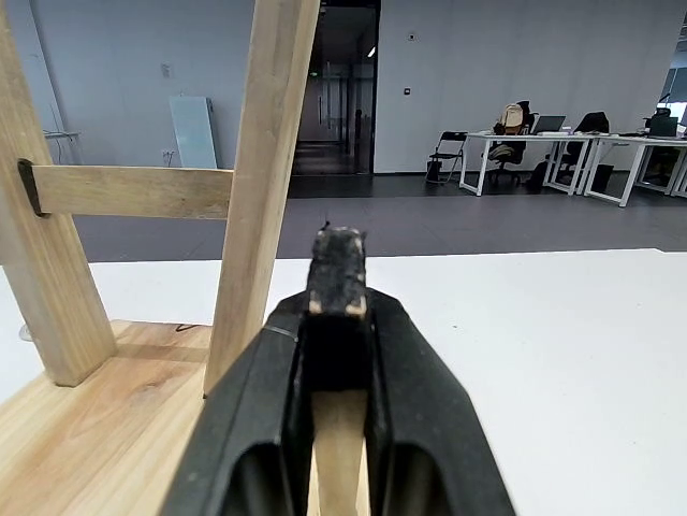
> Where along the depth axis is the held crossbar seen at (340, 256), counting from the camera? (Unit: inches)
Estimated at 3.0 in.
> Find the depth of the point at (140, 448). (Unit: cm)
I'd say 15.0 cm.
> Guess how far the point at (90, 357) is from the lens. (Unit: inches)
7.7 in.
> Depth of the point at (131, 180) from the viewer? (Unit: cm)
I'd say 17.0 cm.
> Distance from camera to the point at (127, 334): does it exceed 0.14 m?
yes
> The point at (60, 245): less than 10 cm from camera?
no
